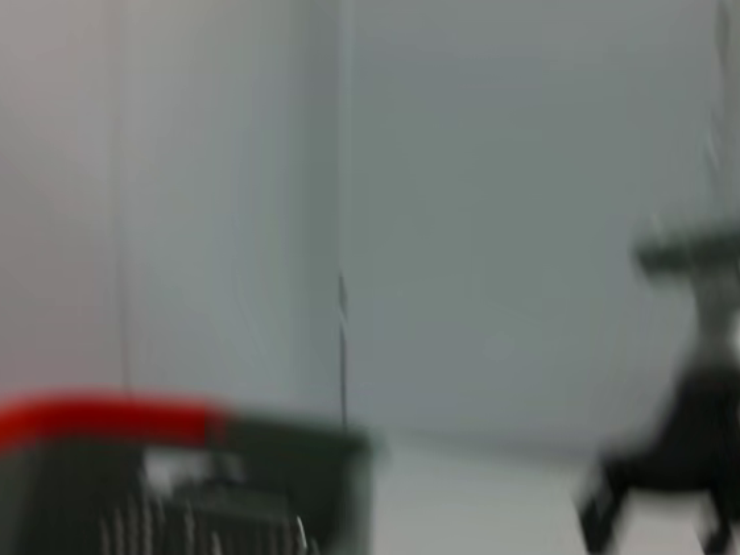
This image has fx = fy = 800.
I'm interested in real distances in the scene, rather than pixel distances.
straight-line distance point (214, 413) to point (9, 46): 10.1 inches
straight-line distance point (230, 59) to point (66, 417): 13.7 inches
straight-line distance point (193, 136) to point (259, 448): 11.8 inches
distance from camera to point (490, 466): 36.7 inches
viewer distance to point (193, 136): 26.3 inches
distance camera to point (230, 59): 28.0 inches
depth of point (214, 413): 19.8 inches
